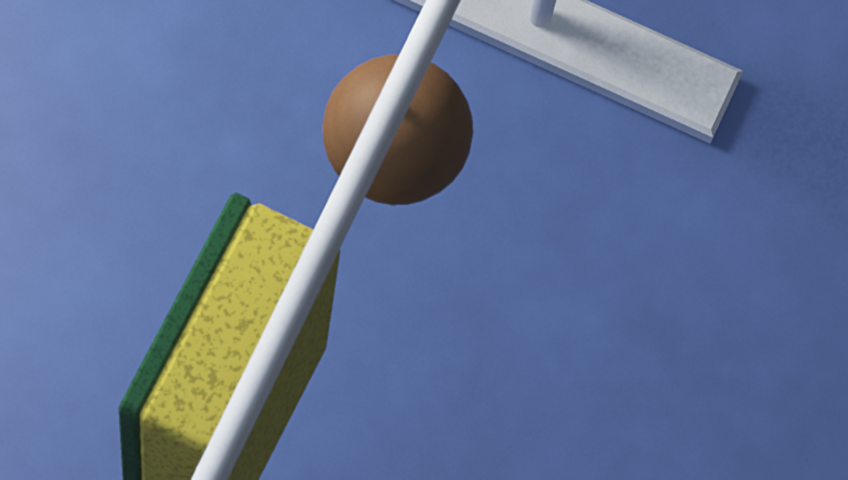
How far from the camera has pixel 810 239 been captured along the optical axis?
1466 millimetres

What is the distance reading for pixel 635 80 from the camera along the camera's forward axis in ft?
4.814

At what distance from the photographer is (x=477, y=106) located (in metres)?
1.473

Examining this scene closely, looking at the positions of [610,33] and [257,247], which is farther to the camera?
[610,33]

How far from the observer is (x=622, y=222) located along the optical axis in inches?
57.62

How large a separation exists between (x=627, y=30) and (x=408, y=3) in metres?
0.086

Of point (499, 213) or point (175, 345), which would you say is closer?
point (175, 345)

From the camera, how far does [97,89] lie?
4.810 feet

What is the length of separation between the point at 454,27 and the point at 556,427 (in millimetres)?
163

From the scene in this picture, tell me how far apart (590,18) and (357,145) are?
1.476ft

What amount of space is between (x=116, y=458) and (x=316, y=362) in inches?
12.10

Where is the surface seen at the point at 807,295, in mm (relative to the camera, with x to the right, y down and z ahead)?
(147, 21, 1460)

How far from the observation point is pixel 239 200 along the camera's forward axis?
1.044 metres

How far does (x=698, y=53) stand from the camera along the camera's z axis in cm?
147.2

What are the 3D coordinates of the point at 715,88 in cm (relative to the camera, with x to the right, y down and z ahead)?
(11.3, -5.9, 146.8)

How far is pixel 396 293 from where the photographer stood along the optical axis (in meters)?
1.450
